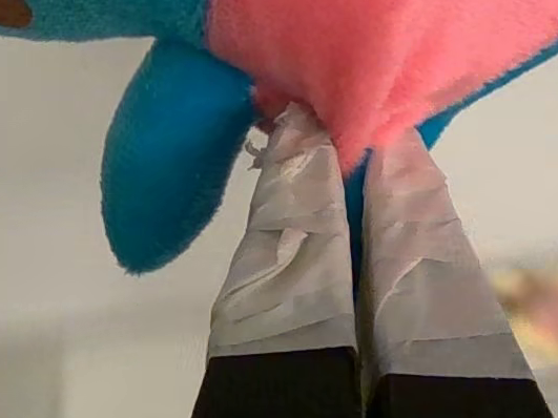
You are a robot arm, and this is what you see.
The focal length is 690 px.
| distance from camera to the point at [185, 290] | 28.6 centimetres |
| distance from camera to the point at [44, 277] | 28.1 centimetres |
| distance from camera to the point at [14, 226] | 28.8 centimetres |
| distance from camera to the point at [17, 200] | 29.3 centimetres |
| distance from camera to the point at [35, 98] | 31.4 centimetres |
| distance from camera to the point at [12, 225] | 28.8 centimetres |
| distance from camera to the point at [73, 128] | 31.0 centimetres |
